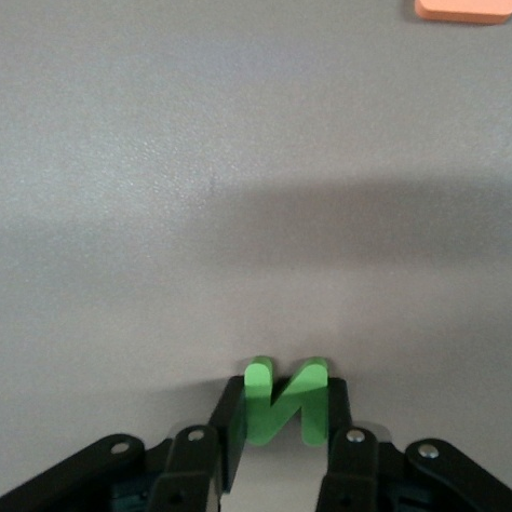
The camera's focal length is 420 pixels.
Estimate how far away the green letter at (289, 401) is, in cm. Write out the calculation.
True size ~ 2.9 cm
Endpoints: (246, 401), (327, 401)
Apparent size = 327 - 246 = 81 px
Distance from the camera = focal length * true size / apparent size = 420 * 2.9 / 81 = 15.0 cm
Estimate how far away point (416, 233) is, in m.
0.15
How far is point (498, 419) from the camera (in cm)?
15.9
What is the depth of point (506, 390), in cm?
15.7
